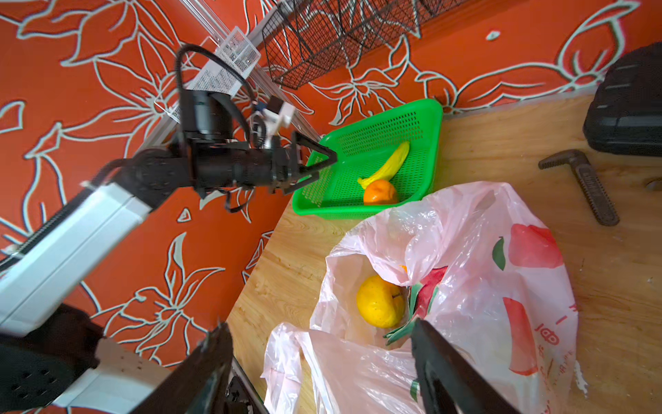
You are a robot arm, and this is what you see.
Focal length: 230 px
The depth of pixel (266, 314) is 24.4 inches.
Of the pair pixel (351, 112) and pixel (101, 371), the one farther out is pixel (351, 112).
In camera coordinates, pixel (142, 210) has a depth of 11.4 inches.
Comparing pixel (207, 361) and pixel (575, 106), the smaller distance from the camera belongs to pixel (207, 361).
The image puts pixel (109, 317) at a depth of 22.6 inches.
